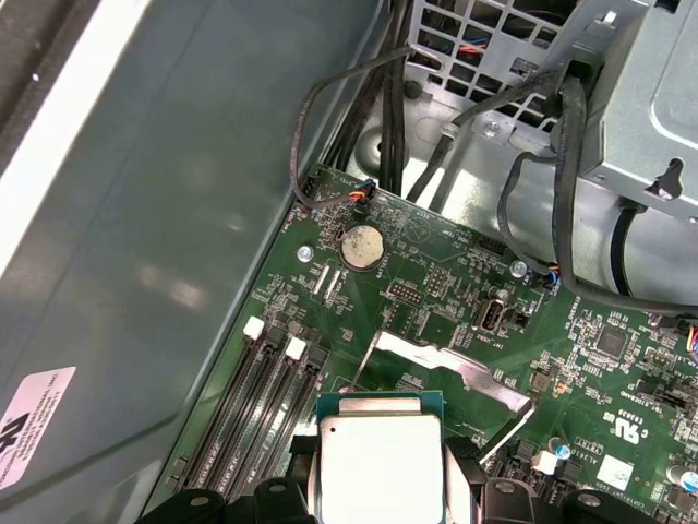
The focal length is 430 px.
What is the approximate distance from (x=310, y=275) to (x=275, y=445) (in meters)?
0.080

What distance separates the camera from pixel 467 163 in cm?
22.4

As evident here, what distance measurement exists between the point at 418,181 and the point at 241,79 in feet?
0.407

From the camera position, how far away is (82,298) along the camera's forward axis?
3.71 inches

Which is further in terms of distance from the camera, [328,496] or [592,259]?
[592,259]

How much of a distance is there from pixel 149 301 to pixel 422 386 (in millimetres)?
126

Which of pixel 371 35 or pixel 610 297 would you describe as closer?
pixel 610 297

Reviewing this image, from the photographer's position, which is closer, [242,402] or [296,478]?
[296,478]

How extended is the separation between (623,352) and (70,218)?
0.218 metres

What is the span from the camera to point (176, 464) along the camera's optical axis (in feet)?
0.650

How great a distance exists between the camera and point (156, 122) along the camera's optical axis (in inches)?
3.61

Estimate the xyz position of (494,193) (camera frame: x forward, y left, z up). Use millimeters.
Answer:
(221, -76, 38)

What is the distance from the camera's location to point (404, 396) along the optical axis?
0.156 metres

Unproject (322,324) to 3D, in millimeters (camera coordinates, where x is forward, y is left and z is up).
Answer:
(203, 12, -26)

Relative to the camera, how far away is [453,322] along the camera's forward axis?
201 millimetres

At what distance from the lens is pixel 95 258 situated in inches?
3.64

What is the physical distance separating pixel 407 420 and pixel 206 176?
0.103 m

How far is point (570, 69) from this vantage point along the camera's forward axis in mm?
153

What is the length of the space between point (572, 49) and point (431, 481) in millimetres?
162

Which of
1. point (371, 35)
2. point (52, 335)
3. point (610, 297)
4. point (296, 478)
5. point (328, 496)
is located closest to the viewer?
point (52, 335)

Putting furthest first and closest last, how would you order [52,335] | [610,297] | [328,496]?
[610,297]
[328,496]
[52,335]

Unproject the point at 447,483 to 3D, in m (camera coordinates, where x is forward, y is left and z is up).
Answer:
(0.141, -0.033, -0.071)

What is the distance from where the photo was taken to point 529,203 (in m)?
0.220
